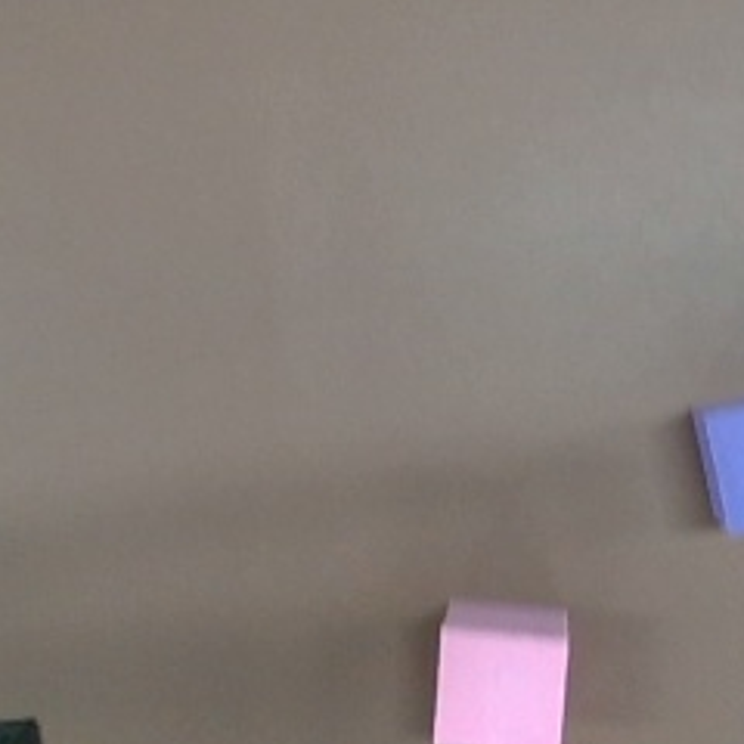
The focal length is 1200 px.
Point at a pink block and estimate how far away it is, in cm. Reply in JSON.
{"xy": [503, 664], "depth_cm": 59.1}
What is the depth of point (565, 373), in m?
0.65
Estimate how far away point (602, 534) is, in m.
0.64
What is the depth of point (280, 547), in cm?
65.3
